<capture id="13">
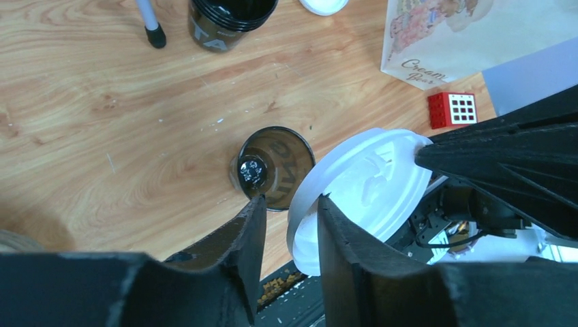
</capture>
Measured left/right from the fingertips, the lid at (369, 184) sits 4.2 centimeters to the right.
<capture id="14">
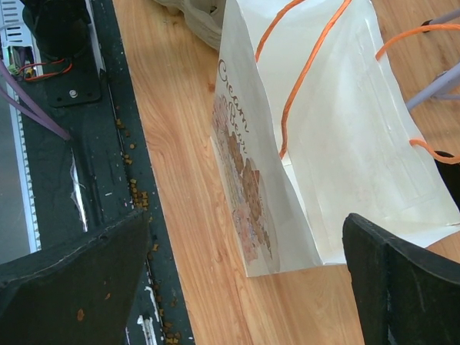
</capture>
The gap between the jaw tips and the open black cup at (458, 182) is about 40.3 centimeters.
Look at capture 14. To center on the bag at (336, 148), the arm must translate right.
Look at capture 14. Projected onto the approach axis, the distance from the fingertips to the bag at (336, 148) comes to 17.5 centimeters.
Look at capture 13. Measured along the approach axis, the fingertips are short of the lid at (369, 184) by 1.4 centimeters.
